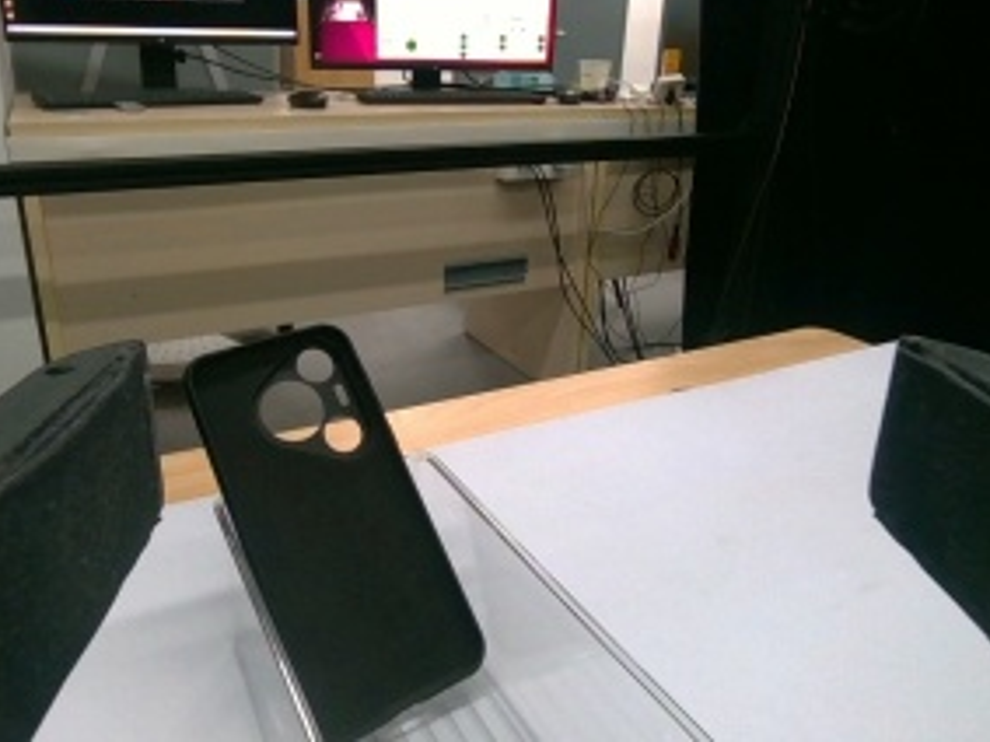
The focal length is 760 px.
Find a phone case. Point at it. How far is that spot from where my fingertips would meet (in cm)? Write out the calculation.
Where the fingertips would meet: at (497, 371), depth ≈ 11.4 cm
Phone case: at (334, 530), depth ≈ 31.8 cm
Ahead = object depth − fingertip depth = 31.8 − 11.4 = 20.4 cm
Right of the fingertips ≈ -5.1 cm
Down from the fingertips ≈ 8.0 cm
Total distance = √(ahead² + right² + down²) = √(20.4² + (-5.1)² + 8.0²) = 22.5 cm
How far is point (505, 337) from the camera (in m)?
2.177
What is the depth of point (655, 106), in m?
1.739
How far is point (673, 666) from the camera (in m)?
0.330
